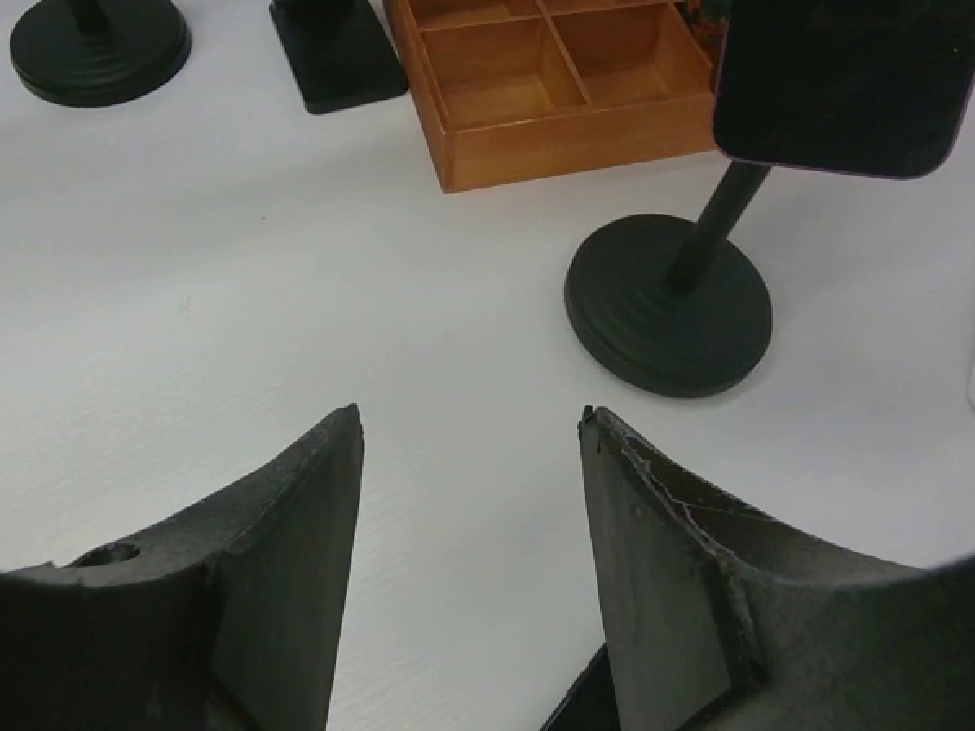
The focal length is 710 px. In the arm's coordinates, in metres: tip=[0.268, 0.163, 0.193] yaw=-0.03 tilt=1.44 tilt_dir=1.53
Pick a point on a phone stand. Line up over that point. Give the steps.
Phone stand: pixel (100, 38)
Spot straight below the gripper: (447, 601)
Gap right in the picture ≈ -0.235 m
Gap up in the picture ≈ 0.344 m
Picture right, in the arm's axes = (cos(yaw), sin(yaw)) = (cos(-0.03), sin(-0.03)) = (1.000, -0.030)
Picture up, in the arm's axes = (-sin(yaw), cos(yaw)) = (0.030, 1.000)
Move = gap right × picture right + gap up × picture up = -0.235 × (1.000, -0.030) + 0.344 × (0.030, 1.000) = (-0.225, 0.351) m
Target = tip + move = (0.268, 0.163) + (-0.225, 0.351) = (0.043, 0.514) m
Length of the move = √((-0.225)² + 0.351²) = 0.417 m
Lined up to begin with (within 0.02 m)? 0.417 ≥ 0.02, so no
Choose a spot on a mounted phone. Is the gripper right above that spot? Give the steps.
Mounted phone: pixel (860, 22)
Spot straight below the gripper: (447, 601)
Gap right in the picture ≈ 0.109 m
Gap up in the picture ≈ 0.117 m
Picture right, in the arm's axes = (cos(yaw), sin(yaw)) = (cos(-0.03), sin(-0.03)) = (1.000, -0.030)
Picture up, in the arm's axes = (-sin(yaw), cos(yaw)) = (0.030, 1.000)
Move = gap right × picture right + gap up × picture up = 0.109 × (1.000, -0.030) + 0.117 × (0.030, 1.000) = (0.113, 0.114) m
Target = tip + move = (0.268, 0.163) + (0.113, 0.114) = (0.381, 0.277) m
Length of the move = √(0.113² + 0.114²) = 0.161 m
Lined up (within 0.02 m)? 0.161 ≥ 0.02, so no
